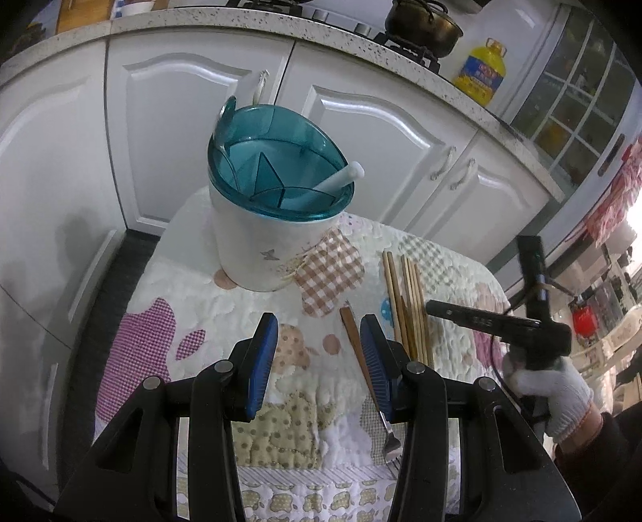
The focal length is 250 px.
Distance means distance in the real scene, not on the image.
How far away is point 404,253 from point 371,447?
0.273m

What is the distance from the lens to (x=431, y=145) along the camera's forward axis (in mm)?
486

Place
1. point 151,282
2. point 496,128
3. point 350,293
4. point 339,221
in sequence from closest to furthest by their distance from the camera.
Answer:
1. point 151,282
2. point 350,293
3. point 339,221
4. point 496,128

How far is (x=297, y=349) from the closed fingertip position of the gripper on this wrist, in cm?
10.2

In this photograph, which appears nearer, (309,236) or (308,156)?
(309,236)

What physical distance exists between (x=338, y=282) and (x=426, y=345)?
0.134 metres

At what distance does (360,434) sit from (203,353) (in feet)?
0.518

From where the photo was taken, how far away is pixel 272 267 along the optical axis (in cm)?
20.5

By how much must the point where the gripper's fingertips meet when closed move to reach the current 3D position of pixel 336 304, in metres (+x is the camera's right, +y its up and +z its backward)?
(0.021, -0.011, -0.135)

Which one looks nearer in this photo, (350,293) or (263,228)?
(263,228)

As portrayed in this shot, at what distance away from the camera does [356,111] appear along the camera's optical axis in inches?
17.27

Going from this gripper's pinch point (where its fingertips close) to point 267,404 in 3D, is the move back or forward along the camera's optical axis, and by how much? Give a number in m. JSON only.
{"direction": "forward", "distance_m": 0.049}

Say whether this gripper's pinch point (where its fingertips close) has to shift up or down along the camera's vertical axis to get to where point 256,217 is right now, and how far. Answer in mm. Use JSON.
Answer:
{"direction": "up", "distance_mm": 64}

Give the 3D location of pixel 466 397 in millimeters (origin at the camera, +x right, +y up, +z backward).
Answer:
(48, -44, -61)

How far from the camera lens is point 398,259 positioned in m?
0.346

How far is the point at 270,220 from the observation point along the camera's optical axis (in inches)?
6.07

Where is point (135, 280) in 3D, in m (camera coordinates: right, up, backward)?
(-0.591, -0.058, -0.640)

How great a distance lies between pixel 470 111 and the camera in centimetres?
37.9

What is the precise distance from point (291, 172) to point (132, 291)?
70.2cm

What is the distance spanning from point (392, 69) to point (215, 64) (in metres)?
0.343

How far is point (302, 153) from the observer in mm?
227

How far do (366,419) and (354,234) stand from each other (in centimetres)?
23.9

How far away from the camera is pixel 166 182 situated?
567mm

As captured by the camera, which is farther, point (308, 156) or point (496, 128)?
point (496, 128)

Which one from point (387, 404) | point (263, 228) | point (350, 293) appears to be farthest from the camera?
point (350, 293)

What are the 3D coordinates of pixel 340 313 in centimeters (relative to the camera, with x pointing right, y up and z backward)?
(2.4, -5.4, -25.9)

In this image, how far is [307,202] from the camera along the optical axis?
0.202 metres
